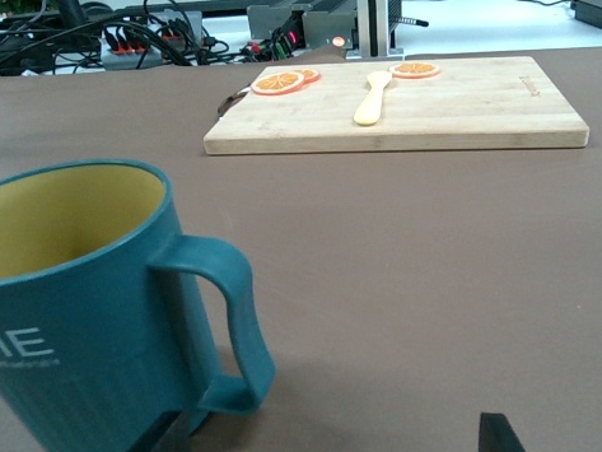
In a right-to-left scan of the image, is the cup met after or before the midpoint? after
Would at least one of these be false in the camera view: 'the cup is left of the gripper', 'the gripper is right of the cup'? no
